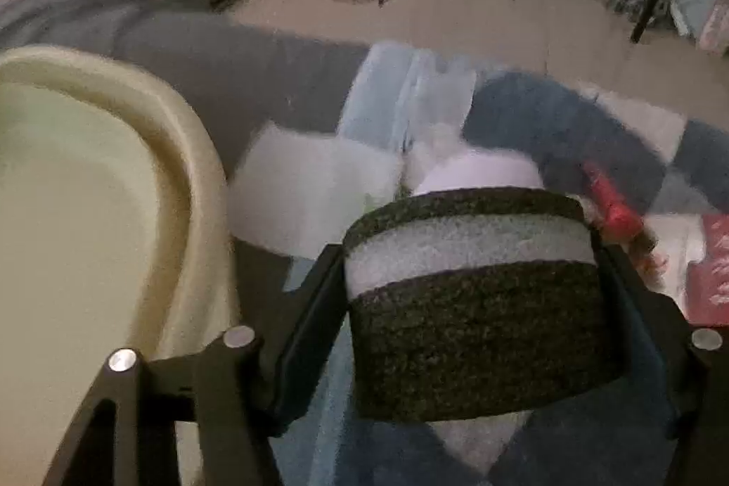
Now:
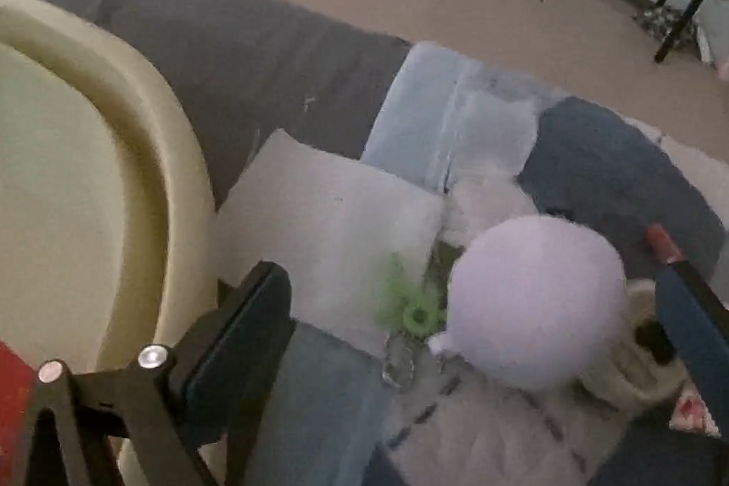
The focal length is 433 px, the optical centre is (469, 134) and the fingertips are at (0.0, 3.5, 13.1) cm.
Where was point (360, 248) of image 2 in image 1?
[340, 200]
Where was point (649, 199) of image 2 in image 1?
[586, 142]
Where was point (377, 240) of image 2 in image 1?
[353, 193]
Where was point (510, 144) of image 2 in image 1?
[454, 109]
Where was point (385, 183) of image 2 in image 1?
[356, 151]
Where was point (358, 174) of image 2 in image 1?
[335, 147]
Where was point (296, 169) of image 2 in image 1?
[285, 150]
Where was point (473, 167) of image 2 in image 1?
[426, 131]
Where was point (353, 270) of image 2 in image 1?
[335, 215]
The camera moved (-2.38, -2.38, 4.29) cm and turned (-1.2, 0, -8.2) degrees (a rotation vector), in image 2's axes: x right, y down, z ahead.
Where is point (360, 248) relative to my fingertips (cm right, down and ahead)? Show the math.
Same point in image 1: (340, 200)
Lens distortion: small
With the camera's turn undone = (340, 200) rotated by (1.2, 0, 8.2) degrees = (333, 172)
Disparity in y = 172 - 248 = -76 px
Pixels from centre = 172 - 134 = 38 px
Depth = (focal length × move down - pixels from centre × move ahead) / disparity = (433 × (-2.38) - 38 × 4.29) / (-76) = (-1030.54 - 163.02) / (-76) = -1193.56 / (-76) = 15.7 cm
Right of the camera ≈ -4.2 cm
Down from the camera ≈ 4.3 cm
Offset = (right, down, depth) - fingertips = (-4.2, 4.3, 15.7) - (0.0, 3.5, 13.1) = (-4.2, 0.8, 2.6) cm
Would the fingertips close on that exact spot? no
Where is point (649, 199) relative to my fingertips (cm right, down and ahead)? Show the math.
Same point in image 1: (586, 142)
Lens distortion: too large to triangulate
Depth by eye ≈ 20.8 cm
Right of the camera ≈ 9.3 cm
Down from the camera ≈ 3.3 cm
Offset = (right, down, depth) - fingertips = (9.3, 3.3, 20.8) - (0.0, 3.5, 13.1) = (9.3, -0.2, 7.7) cm
Would the fingertips close on that exact spot? no
